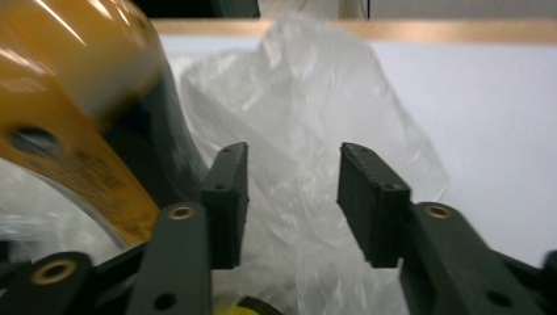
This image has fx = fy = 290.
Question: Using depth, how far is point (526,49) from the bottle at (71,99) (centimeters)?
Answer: Roughly 33.7 centimeters in a straight line.

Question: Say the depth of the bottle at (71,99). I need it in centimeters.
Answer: Its depth is about 6.7 centimeters.

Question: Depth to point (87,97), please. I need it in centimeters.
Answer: Point (87,97) sits about 6.9 centimeters away.

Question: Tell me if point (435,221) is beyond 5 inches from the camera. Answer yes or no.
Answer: no

